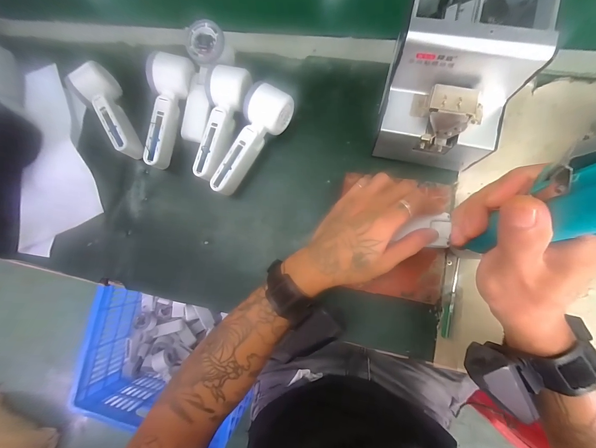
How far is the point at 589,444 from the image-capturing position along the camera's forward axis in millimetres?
204

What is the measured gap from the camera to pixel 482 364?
0.709ft

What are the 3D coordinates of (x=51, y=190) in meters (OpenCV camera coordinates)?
(-0.409, -0.055, 0.429)

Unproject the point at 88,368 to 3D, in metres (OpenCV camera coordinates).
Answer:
(-0.573, 0.394, 0.709)

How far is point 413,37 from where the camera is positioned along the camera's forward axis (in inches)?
9.31

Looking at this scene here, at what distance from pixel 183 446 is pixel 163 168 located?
350 mm

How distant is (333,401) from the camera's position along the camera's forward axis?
1.310ft

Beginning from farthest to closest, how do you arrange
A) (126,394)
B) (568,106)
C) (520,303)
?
(126,394)
(568,106)
(520,303)

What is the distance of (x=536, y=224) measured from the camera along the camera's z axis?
14.2 cm

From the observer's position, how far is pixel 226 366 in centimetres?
28.0

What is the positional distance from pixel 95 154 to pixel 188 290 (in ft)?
0.841

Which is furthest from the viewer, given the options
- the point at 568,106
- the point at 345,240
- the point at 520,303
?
the point at 568,106

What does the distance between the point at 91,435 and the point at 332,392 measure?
1.253m

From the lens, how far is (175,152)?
0.414m

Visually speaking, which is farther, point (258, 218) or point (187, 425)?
point (258, 218)

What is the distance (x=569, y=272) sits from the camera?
0.161 meters

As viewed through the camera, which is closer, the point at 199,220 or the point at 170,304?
the point at 199,220

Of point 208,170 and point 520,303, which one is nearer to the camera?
point 520,303

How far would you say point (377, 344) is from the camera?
1.105 feet

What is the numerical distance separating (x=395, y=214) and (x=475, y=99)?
14.2 centimetres

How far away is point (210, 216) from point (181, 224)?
0.155 ft

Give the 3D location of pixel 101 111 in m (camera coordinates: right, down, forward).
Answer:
(-0.288, -0.165, 0.380)

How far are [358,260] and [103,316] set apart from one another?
0.789 m
